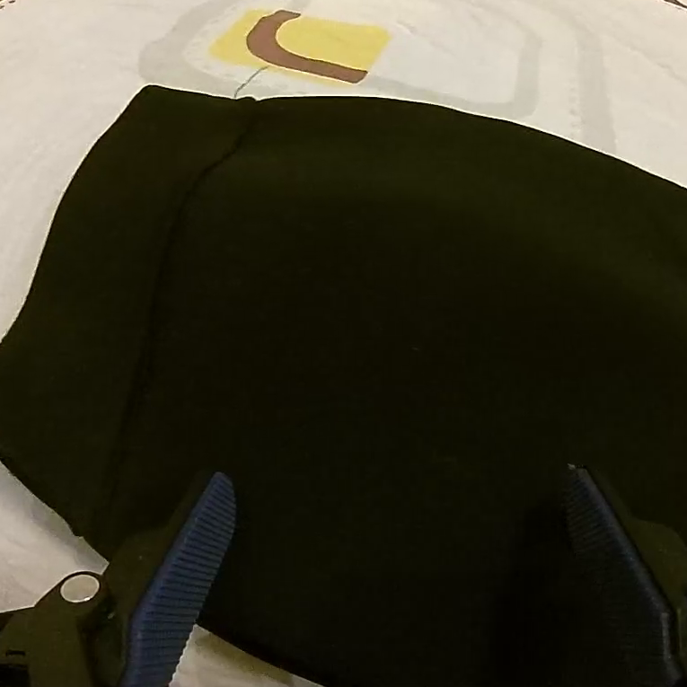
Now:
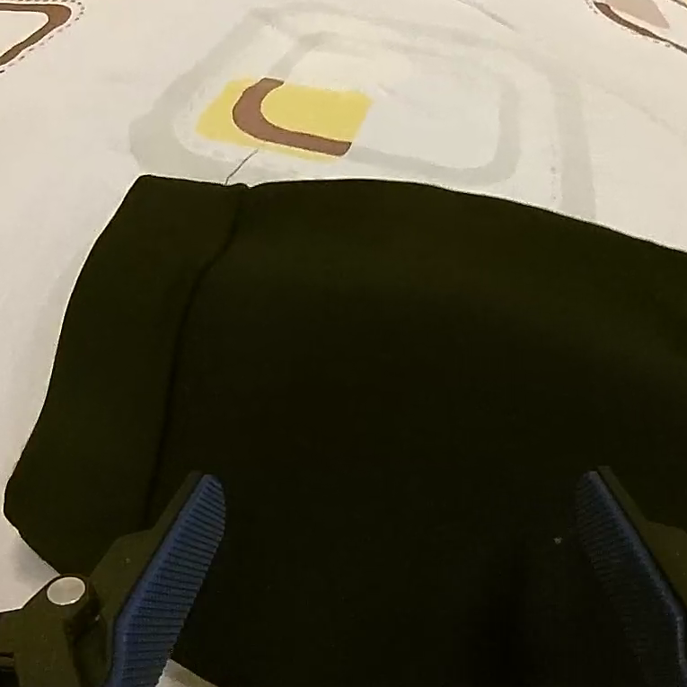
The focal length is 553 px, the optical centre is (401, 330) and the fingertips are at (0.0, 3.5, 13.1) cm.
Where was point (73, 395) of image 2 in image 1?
[53, 300]
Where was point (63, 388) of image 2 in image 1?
[43, 293]
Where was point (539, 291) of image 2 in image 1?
[560, 213]
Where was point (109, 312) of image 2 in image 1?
[98, 215]
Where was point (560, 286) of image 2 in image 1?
[582, 211]
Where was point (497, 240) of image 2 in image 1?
[511, 162]
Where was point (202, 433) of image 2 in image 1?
[190, 347]
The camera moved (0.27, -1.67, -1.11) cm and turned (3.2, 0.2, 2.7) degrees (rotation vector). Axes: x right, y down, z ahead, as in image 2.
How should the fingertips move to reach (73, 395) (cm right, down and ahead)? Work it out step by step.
Match in image 1: (53, 300)
Lens distortion: too large to triangulate
Estimated depth ≈ 13.9 cm
Right of the camera ≈ -9.5 cm
Down from the camera ≈ 1.9 cm
Offset = (right, down, depth) - fingertips = (-9.5, 1.9, 13.9) - (0.0, 3.5, 13.1) = (-9.5, -1.6, 0.8) cm
Between the fingers? no
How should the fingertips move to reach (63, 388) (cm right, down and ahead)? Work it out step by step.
Match in image 1: (43, 293)
Lens distortion: too large to triangulate
Estimated depth ≈ 14.0 cm
Right of the camera ≈ -10.0 cm
Down from the camera ≈ 1.7 cm
Offset = (right, down, depth) - fingertips = (-10.0, 1.7, 14.0) - (0.0, 3.5, 13.1) = (-10.0, -1.8, 0.9) cm
Between the fingers? no
